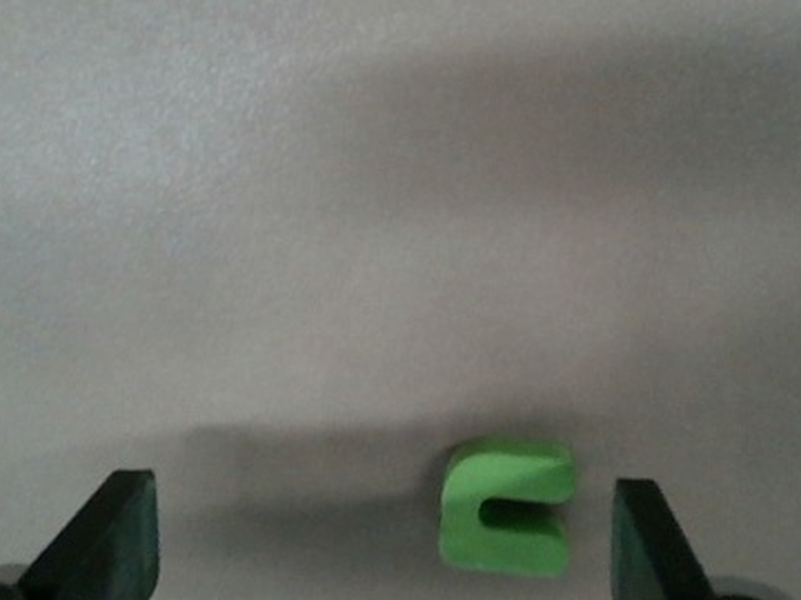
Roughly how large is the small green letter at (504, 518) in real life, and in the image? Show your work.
Actual span ≈ 2.5 cm
Endpoints: (499, 571), (512, 438)
Apparent span = √((512 - 499)² + (571 - 438)²) = 134 px
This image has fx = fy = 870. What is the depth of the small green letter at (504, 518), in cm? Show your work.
Depth = focal length · actual span / apparent span = 870 · 2.5 / 134 = 16.2 cm
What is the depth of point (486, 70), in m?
0.159
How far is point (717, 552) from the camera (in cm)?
16.6
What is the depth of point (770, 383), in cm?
16.2
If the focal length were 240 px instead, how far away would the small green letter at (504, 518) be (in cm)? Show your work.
Depth = focal length · actual span / apparent span = 240 · 2.5 / 134 = 4.5 cm
